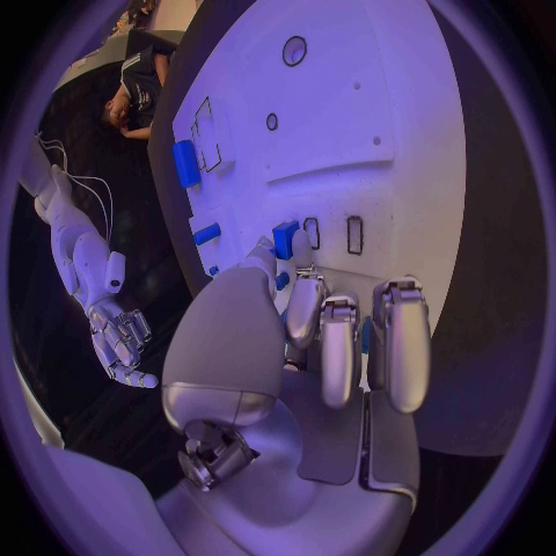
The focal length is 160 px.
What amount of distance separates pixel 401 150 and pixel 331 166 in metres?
0.05

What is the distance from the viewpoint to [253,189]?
0.15 metres

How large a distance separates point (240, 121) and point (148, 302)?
1.05 m

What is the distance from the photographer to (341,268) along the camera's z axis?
0.13 m

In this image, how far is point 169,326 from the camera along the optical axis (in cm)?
93.6

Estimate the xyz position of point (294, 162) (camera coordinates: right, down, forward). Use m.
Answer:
(0.011, -0.073, 0.111)

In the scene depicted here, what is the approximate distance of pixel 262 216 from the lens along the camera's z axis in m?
0.16

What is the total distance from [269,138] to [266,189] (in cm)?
3.9

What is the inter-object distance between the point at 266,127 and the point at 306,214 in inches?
2.77

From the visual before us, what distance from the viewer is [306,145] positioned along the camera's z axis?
0.10 meters

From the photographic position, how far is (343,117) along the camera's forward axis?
0.08 m

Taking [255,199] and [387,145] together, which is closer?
[387,145]

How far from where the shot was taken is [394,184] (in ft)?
0.26

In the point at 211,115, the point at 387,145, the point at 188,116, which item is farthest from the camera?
the point at 188,116

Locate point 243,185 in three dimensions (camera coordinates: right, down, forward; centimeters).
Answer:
(-3.9, -8.0, 15.7)

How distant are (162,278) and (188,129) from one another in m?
0.90

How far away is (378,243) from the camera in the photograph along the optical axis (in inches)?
3.97

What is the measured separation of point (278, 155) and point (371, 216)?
83 mm

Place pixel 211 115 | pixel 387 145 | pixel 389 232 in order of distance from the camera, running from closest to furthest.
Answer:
pixel 387 145 → pixel 389 232 → pixel 211 115

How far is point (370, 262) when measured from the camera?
0.11 m

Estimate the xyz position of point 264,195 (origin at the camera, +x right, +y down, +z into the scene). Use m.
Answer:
(-0.015, -0.065, 0.146)

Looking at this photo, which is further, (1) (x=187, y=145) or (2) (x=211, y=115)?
(1) (x=187, y=145)

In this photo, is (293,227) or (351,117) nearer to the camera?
(351,117)
